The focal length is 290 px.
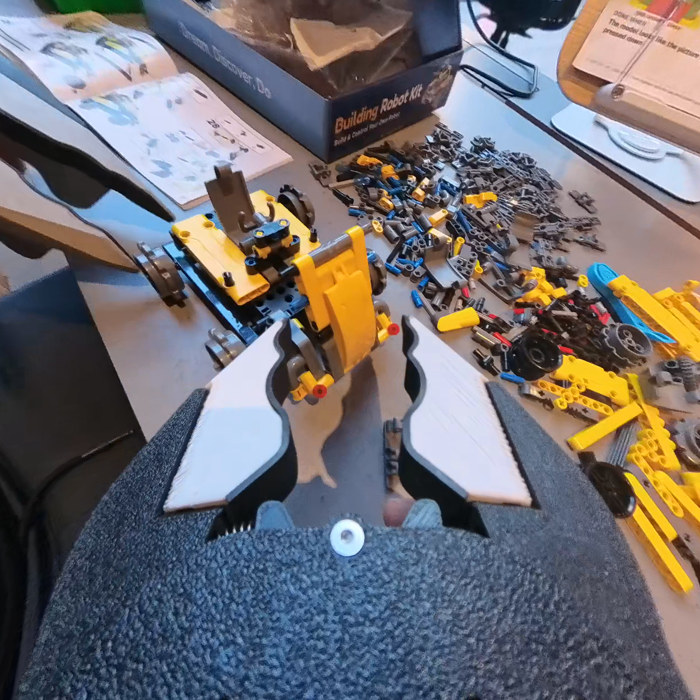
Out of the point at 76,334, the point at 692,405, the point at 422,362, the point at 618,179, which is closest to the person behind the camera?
the point at 422,362

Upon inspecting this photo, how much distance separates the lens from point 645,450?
7.85 inches

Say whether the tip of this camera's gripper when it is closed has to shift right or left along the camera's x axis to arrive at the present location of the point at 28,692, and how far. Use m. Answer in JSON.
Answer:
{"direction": "left", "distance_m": 0.042}

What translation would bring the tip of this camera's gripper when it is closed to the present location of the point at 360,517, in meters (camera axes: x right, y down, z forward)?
(0.006, 0.106, 0.009)

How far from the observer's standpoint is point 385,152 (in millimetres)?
335

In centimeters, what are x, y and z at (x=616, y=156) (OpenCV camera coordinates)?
(37.3, -27.0, 41.1)

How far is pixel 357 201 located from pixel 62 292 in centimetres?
30.3

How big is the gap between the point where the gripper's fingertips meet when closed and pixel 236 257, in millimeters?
87

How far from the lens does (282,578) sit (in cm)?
4.7

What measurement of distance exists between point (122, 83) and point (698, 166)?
0.764 meters

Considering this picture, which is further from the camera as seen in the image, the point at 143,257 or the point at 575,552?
the point at 143,257

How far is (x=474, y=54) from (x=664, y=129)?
35.8cm

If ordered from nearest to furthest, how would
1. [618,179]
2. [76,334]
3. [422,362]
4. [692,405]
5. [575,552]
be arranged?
[575,552] → [422,362] → [692,405] → [76,334] → [618,179]

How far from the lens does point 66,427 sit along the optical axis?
0.239 meters

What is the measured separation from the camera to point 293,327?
0.514 ft

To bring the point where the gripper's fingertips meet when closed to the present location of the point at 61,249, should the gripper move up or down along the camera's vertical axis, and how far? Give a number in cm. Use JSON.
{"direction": "up", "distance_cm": 4.3}

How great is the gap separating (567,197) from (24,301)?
0.588 meters

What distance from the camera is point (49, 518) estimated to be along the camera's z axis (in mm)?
211

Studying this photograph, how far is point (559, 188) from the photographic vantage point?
34.1cm

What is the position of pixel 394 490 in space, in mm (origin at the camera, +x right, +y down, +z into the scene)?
(26, 82, 172)

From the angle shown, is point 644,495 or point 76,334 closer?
point 644,495

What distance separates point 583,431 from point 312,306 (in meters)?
0.209

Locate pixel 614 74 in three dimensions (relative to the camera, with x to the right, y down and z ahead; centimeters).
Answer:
(29.0, -30.2, 32.2)

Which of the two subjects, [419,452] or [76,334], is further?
[76,334]

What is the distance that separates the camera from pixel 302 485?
0.544ft

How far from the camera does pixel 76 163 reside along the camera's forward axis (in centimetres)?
18.9

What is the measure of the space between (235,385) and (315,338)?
0.244 ft
